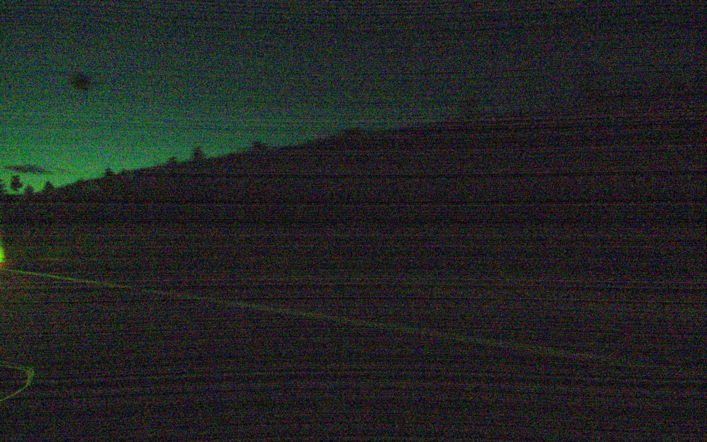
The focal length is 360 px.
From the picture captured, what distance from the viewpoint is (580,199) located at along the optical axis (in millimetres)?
13220

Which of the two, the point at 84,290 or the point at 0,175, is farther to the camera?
the point at 0,175

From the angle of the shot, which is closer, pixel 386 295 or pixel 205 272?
pixel 386 295

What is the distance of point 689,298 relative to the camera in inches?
283

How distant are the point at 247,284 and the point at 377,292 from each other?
149 inches

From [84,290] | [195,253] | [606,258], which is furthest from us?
[195,253]

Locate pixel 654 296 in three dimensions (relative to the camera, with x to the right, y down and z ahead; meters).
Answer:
(7.23, 1.59, 8.69)

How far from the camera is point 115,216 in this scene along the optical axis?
32706 millimetres

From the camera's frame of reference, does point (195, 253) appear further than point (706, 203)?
Yes

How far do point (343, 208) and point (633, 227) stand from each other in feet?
40.7

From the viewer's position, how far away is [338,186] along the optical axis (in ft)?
71.0

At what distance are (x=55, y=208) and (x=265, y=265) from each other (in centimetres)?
4423

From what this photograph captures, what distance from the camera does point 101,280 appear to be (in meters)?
10.7

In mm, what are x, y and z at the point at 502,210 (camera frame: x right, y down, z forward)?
(5990, -651, 14538)

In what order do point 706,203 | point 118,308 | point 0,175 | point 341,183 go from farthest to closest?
point 0,175 → point 341,183 → point 706,203 → point 118,308

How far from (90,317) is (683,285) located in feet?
41.4

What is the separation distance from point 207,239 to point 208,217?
4.13 m

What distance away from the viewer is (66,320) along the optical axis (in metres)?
6.11

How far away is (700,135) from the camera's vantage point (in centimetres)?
1504

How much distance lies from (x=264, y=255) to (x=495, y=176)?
11455 millimetres

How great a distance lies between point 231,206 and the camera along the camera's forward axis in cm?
2578

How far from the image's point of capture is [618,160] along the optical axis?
15.5 m

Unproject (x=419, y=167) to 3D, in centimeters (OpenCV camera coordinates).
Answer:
(379, -339, 2101)
